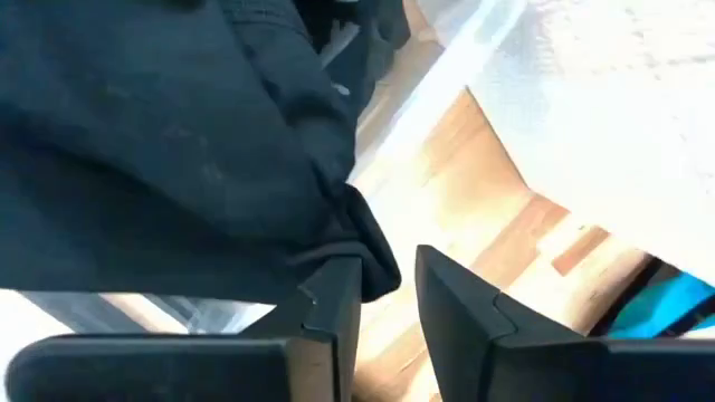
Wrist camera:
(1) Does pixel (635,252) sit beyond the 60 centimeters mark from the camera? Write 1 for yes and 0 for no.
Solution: 0
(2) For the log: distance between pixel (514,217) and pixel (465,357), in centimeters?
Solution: 24.6 centimeters
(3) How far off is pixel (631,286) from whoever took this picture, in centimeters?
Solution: 31.9 centimeters
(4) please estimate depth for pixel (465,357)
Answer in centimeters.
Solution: 6.9 centimeters
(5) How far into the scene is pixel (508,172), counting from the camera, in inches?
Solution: 11.1 inches
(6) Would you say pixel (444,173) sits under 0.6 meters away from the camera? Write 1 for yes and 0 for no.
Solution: 1
